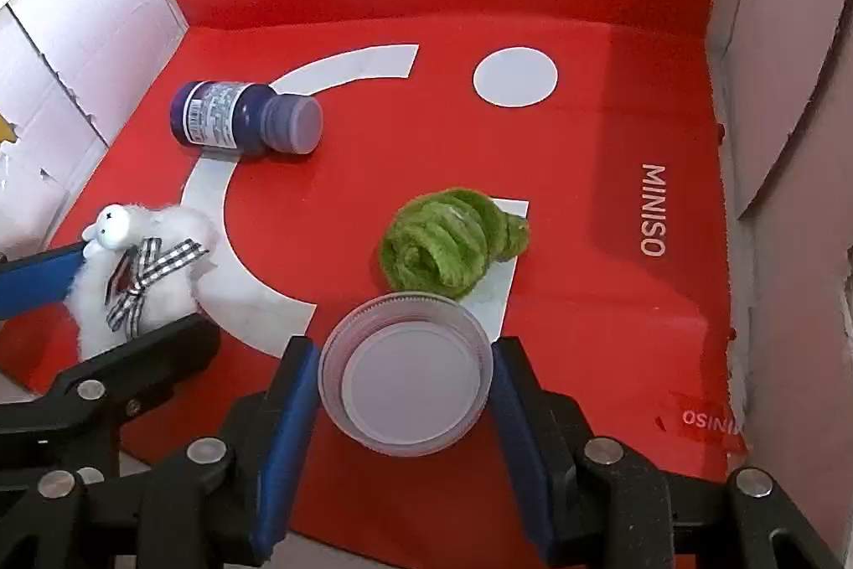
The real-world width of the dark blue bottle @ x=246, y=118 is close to 26 millimetres.
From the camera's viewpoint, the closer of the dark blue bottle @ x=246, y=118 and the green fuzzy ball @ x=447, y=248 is the green fuzzy ball.
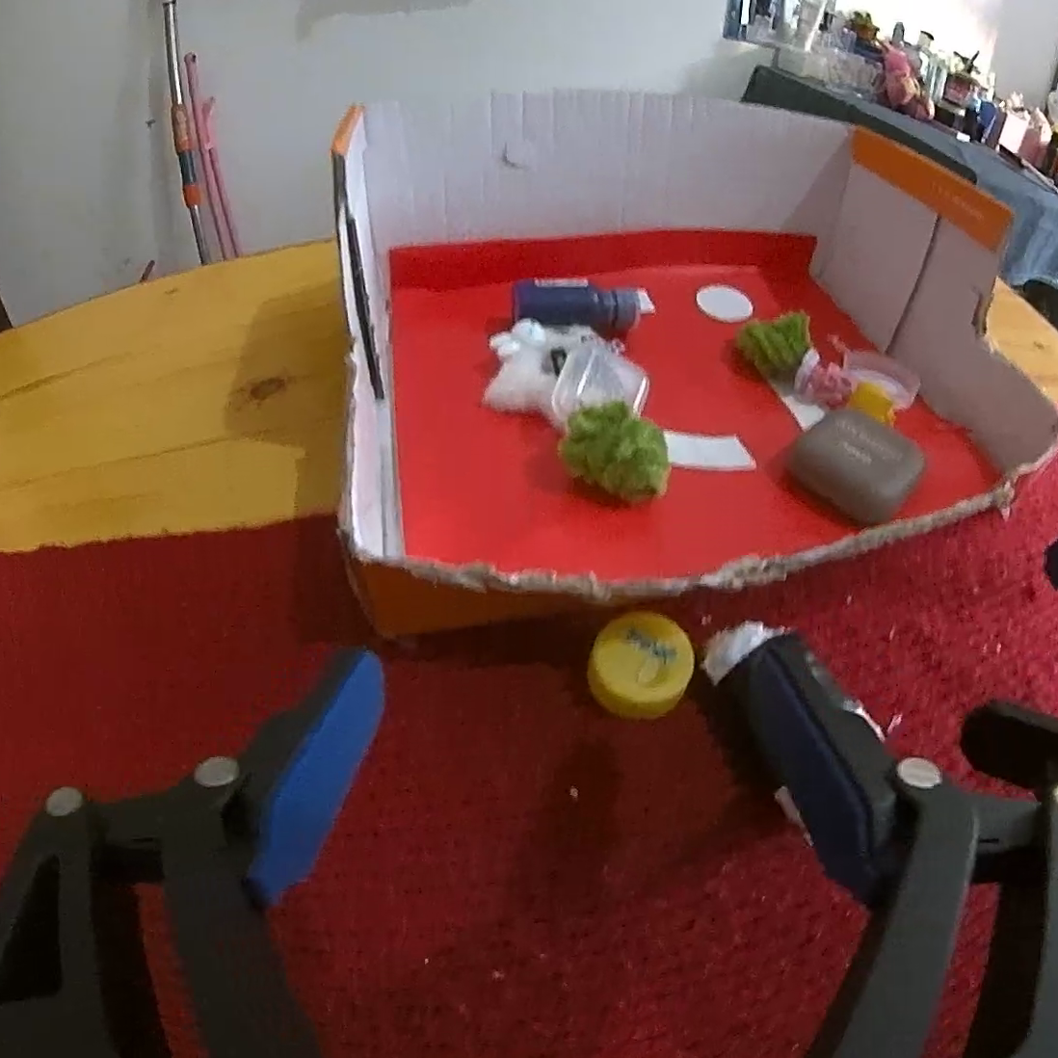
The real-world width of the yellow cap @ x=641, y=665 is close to 29 millimetres.
